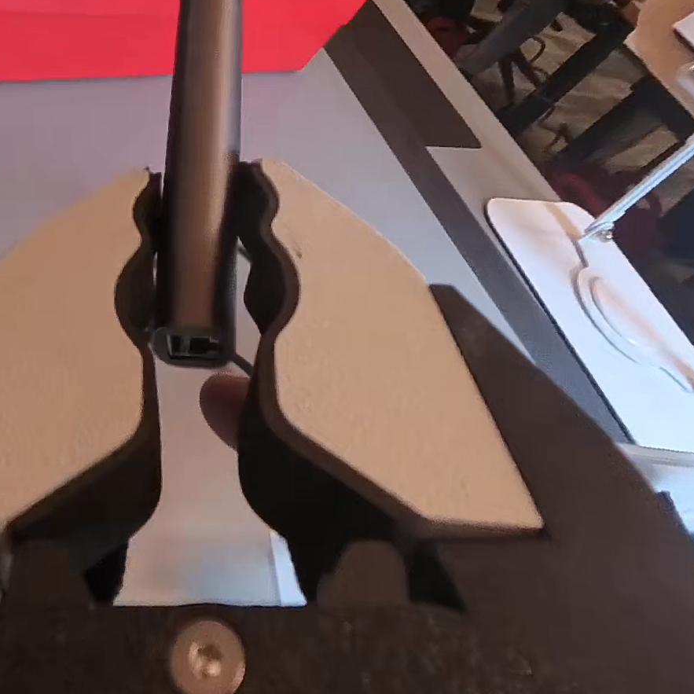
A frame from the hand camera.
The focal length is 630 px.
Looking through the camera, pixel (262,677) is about 55 millimetres away.
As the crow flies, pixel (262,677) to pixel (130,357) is 40 millimetres.
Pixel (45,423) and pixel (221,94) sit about 81 millimetres from each other.
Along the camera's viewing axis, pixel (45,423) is 71 millimetres out.
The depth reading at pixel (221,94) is 122 millimetres.
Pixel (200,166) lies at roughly 115 millimetres from the camera.
